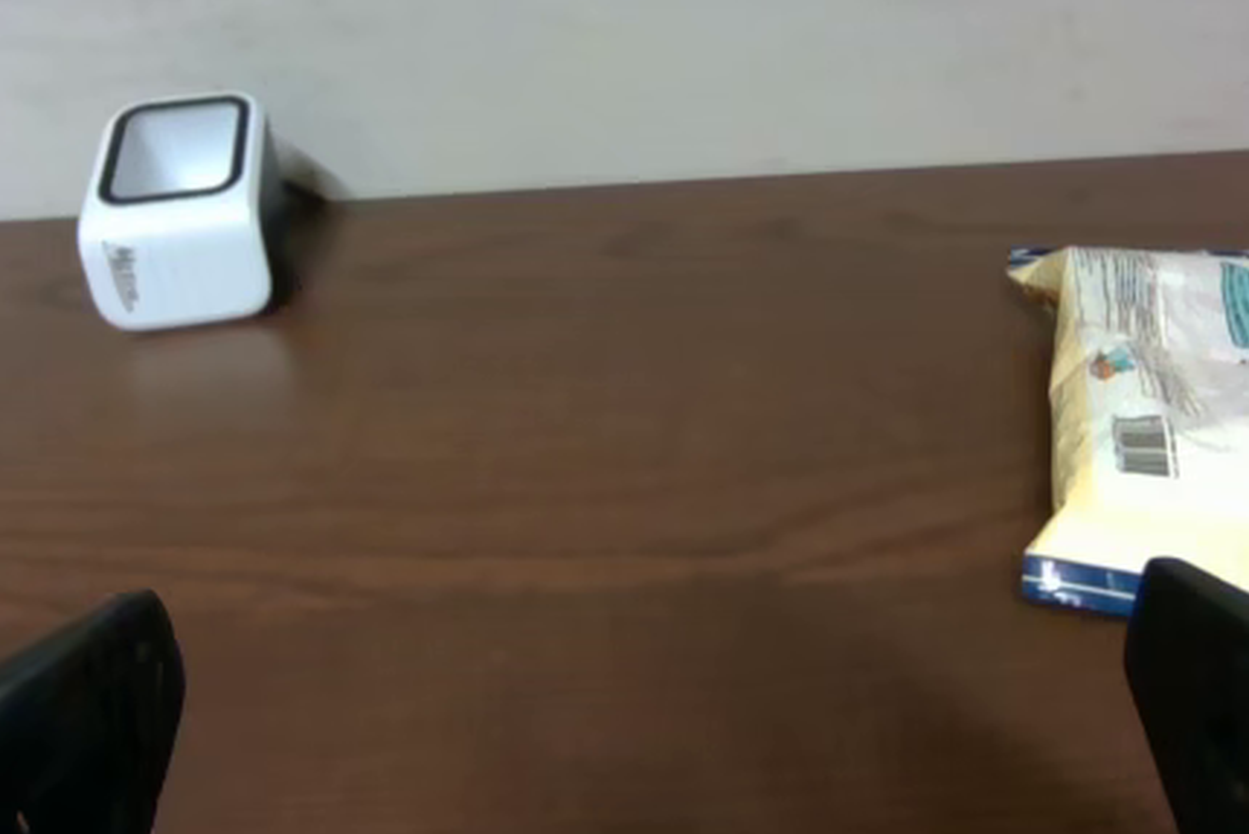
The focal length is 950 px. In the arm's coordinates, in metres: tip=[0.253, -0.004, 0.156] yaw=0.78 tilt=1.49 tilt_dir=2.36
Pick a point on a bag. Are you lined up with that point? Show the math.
Bag: pixel (1244, 411)
Spot straight below the gripper: below the image
Error right in the image ≈ 0.202 m
Error up in the image ≈ 0.201 m
Image right, in the arm's axes = (cos(yaw), sin(yaw)) = (cos(0.78), sin(0.78)) = (0.711, 0.703)
Image up, in the arm's axes = (-sin(yaw), cos(yaw)) = (-0.703, 0.711)
Move = error right * image right + error up * image up = 0.202 * (0.711, 0.703) + 0.201 * (-0.703, 0.711) = (0.002, 0.285) m
New position = tip + move = (0.253, -0.004) + (0.002, 0.285) = (0.255, 0.281) m
Length of the move = sqrt(0.002^2 + 0.285^2) = 0.285 m
Lined up (within 0.02 m)? 0.285 >= 0.02, so no
